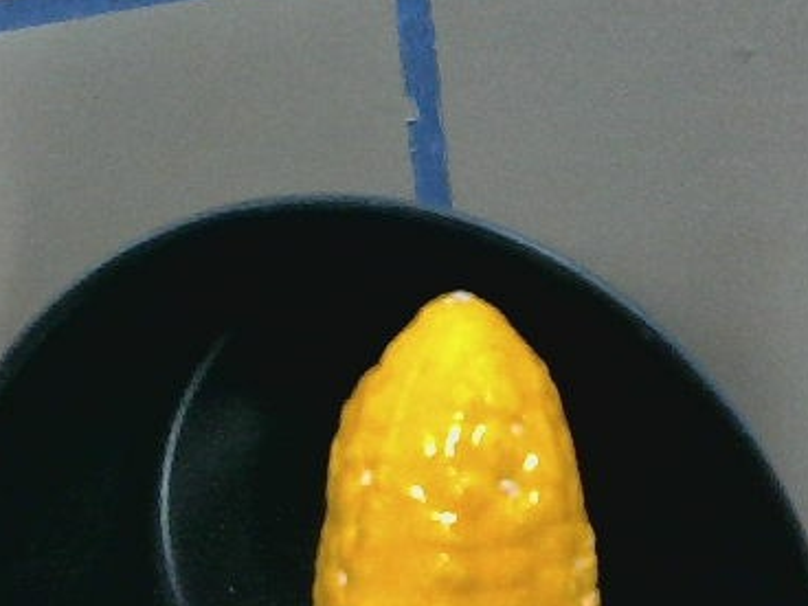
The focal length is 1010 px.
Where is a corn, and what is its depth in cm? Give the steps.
Location: (457, 539)
Edges: (323, 520), (589, 520)
Apparent size = 589 - 323 = 266 px
True size: about 4.5 cm
Distance = focal length * true size / apparent size = 1010 * 4.5 / 266 = 17.1 cm
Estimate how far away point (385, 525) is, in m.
0.16
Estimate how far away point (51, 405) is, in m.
0.23
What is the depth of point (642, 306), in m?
0.26
